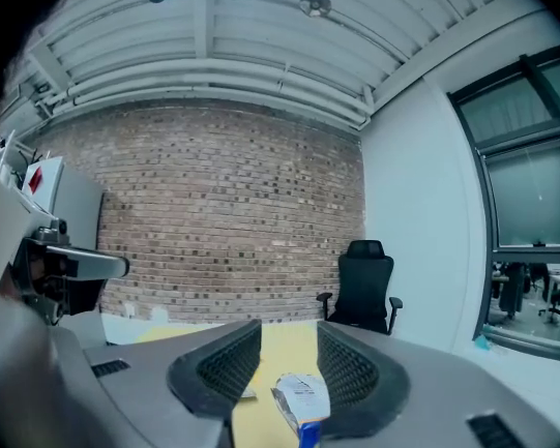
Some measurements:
For point x=374, y=119 and point x=152, y=306, how much farther from the camera is the first?
Answer: 61 cm
Which is closer to where the photo was taken from, point x=242, y=305 or point x=282, y=185?
Answer: point x=242, y=305
How far do you reckon point x=282, y=185 is from point x=374, y=119?
Answer: 148 cm
Can you tell if point x=357, y=185 is more than 90 cm away from the camera? Answer yes or no.
Answer: yes
Camera-to-point x=281, y=330 range?
Answer: 48 cm
So how far away from us is point x=273, y=120 in this picture?
Answer: 153 cm
